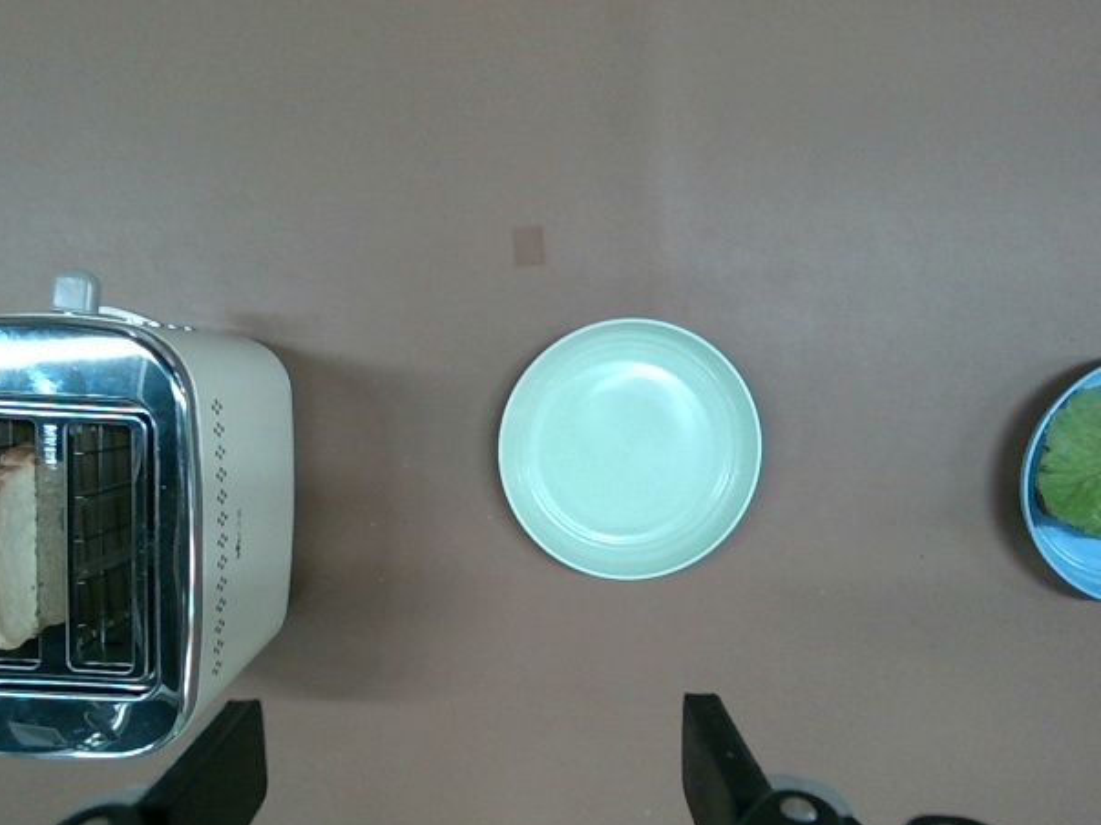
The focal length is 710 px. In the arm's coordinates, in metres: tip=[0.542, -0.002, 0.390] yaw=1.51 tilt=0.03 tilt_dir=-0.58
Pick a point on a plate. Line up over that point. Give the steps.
Plate: at (629, 455)
Spot straight below the gripper: (517, 470)
Offset right in the image ≈ 0.088 m
Offset up in the image ≈ 0.008 m
Image right, in the arm's axes = (cos(yaw), sin(yaw)) = (cos(1.51), sin(1.51)) = (0.061, 0.998)
Image up, in the arm's axes = (-sin(yaw), cos(yaw)) = (-0.998, 0.061)
Move = offset right × image right + offset up × image up = 0.088 × (0.061, 0.998) + 0.008 × (-0.998, 0.061) = (-0.003, 0.088) m
Goal = tip + move = (0.542, -0.002) + (-0.003, 0.088) = (0.539, 0.086) m
Length of the move = √((-0.003)² + 0.088²) = 0.088 m
Lined up before moving (within 0.02 m)? 0.088 ≥ 0.02, so no
